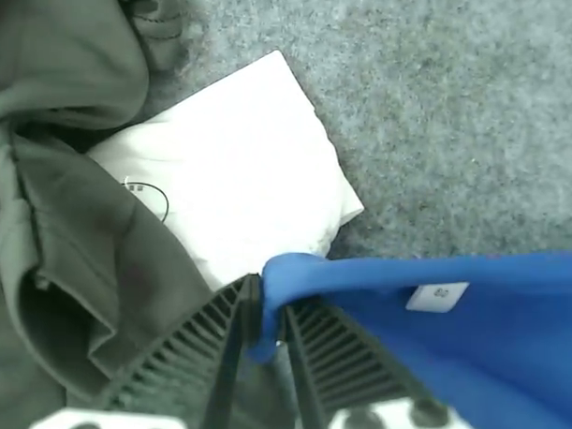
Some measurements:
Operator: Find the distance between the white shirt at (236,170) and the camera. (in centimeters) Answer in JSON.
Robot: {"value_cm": 15}
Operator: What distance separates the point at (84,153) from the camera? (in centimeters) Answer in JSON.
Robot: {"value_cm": 14}
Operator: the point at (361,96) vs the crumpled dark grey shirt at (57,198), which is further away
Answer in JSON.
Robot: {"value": "point at (361,96)"}
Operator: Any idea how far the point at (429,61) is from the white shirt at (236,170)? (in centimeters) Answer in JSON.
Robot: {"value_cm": 9}
